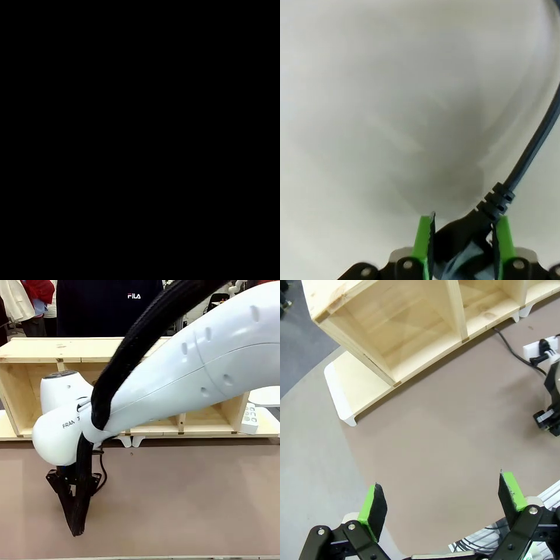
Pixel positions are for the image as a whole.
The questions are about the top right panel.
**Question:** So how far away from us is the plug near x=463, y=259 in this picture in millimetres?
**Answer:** Its depth is about 129 mm.

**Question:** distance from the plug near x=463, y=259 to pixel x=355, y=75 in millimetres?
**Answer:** Approximately 115 mm.

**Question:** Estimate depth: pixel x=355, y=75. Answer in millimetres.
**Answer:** Its depth is about 151 mm.

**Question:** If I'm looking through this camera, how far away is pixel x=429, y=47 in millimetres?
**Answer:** Depth: 138 mm.

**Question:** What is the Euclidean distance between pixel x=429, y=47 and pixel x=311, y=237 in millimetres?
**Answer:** Close to 185 mm.

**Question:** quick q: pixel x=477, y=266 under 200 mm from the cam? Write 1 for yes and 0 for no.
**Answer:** 1

